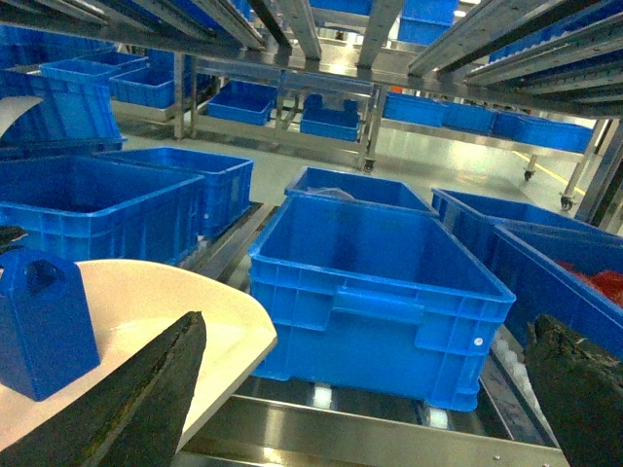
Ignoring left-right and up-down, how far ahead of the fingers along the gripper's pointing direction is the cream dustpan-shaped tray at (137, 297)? about 188 mm
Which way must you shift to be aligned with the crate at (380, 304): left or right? right
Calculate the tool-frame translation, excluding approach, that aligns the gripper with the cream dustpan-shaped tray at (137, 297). left by 169 mm, down by 140 mm
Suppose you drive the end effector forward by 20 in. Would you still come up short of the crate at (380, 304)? no
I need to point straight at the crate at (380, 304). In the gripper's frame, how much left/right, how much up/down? right by 55 mm, down by 202 mm
